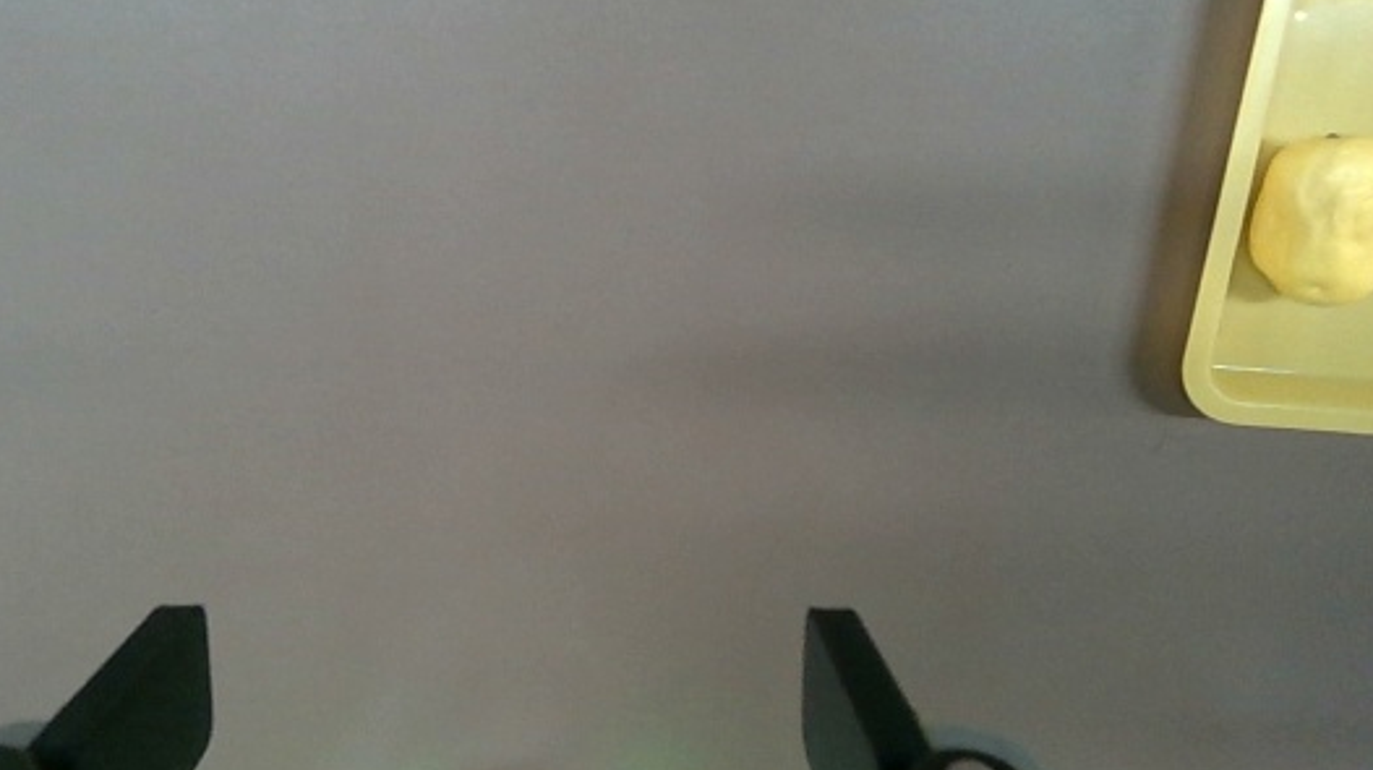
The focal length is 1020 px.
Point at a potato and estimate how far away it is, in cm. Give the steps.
Position in the image: (1327, 220)
Endpoints: (1323, 137), (1323, 304)
Size in the image = 304 - 137 = 167 px
Actual size ~ 8.7 cm
Distance from the camera = focal length * actual size / size in the image = 1020 * 8.7 / 167 = 53.1 cm
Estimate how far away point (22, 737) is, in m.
0.648
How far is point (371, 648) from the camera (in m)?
0.630
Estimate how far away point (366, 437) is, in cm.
59.9
